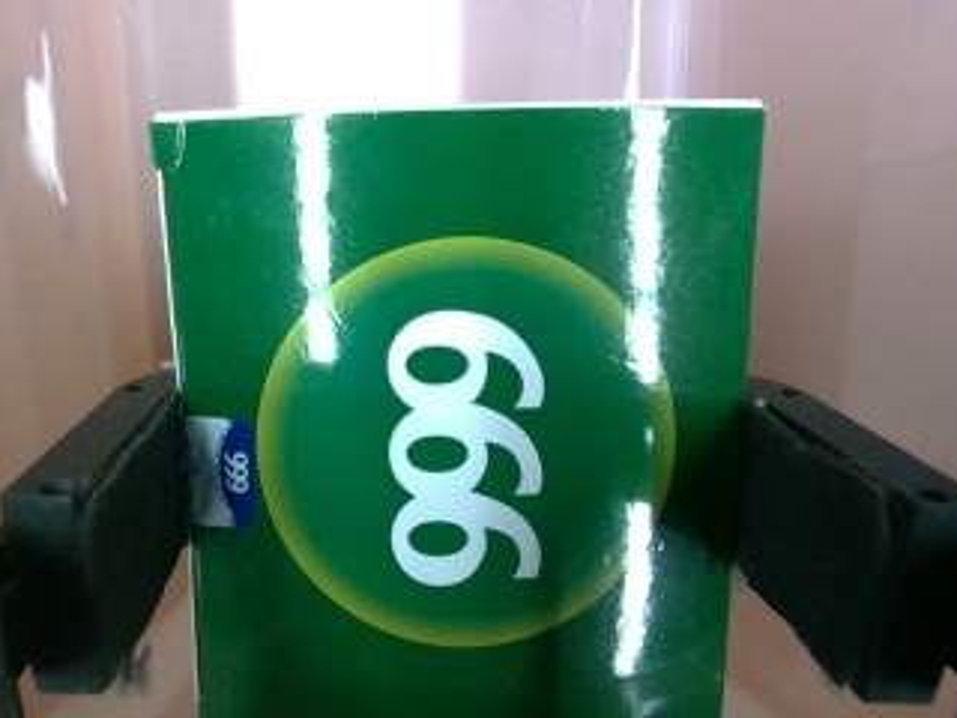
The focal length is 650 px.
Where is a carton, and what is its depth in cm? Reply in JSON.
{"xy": [462, 596], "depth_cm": 8.1}
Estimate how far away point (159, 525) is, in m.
0.075
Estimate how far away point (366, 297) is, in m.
0.075
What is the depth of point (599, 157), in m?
0.071
